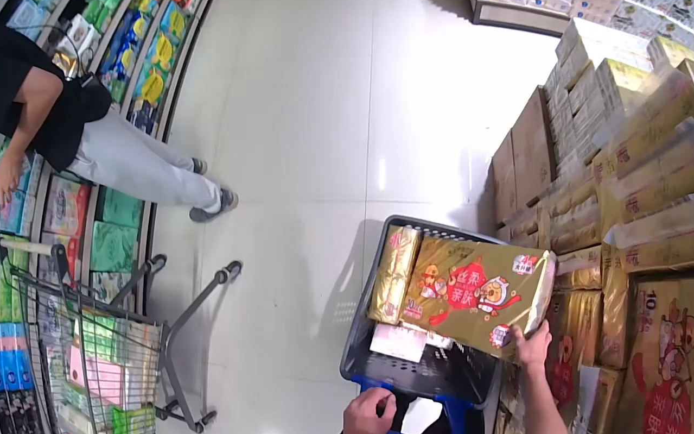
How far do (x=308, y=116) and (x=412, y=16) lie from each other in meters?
0.805

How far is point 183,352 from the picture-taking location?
147.4 centimetres

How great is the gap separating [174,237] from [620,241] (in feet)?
5.905

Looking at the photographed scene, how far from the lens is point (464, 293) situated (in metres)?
0.796

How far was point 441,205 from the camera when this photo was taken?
1.382 m

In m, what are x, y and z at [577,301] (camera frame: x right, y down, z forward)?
(0.504, 0.171, 0.589)

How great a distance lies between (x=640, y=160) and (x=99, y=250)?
1835 mm

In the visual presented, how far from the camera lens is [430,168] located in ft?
4.615

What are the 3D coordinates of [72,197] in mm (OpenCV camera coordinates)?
(-1184, -126, 1091)

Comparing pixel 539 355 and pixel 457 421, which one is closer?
pixel 539 355

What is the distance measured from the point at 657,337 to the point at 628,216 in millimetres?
212

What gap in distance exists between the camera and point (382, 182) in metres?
1.436

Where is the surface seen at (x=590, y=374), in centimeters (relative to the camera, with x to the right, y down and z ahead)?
(45.8, 28.0, 45.0)

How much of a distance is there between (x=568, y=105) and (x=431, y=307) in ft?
2.129

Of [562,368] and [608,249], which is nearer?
[608,249]

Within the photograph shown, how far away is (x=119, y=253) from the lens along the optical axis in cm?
136.0

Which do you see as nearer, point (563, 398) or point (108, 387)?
point (563, 398)

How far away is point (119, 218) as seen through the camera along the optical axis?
1.333 meters

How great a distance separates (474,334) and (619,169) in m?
0.499

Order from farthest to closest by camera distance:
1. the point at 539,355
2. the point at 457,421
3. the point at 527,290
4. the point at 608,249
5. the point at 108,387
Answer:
1. the point at 108,387
2. the point at 527,290
3. the point at 457,421
4. the point at 539,355
5. the point at 608,249

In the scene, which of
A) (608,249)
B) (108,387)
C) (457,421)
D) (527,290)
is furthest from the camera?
(108,387)

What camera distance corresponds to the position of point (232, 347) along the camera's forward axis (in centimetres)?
138.2

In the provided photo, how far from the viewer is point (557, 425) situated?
0.365 meters
